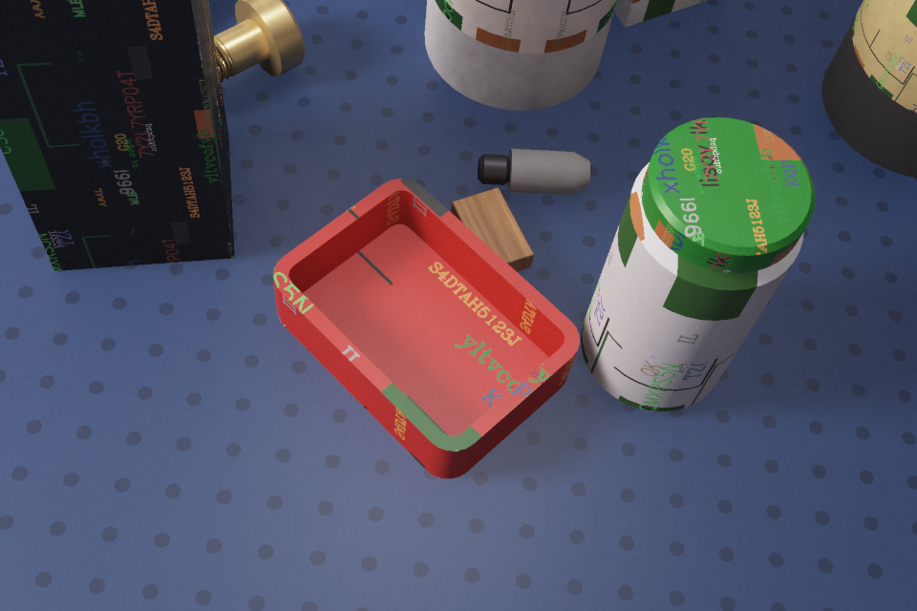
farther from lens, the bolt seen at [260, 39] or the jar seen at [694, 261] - the bolt
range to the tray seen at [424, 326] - 19 inches
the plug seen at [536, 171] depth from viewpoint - 20 inches
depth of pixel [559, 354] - 18 inches
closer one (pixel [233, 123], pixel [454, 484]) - pixel [454, 484]
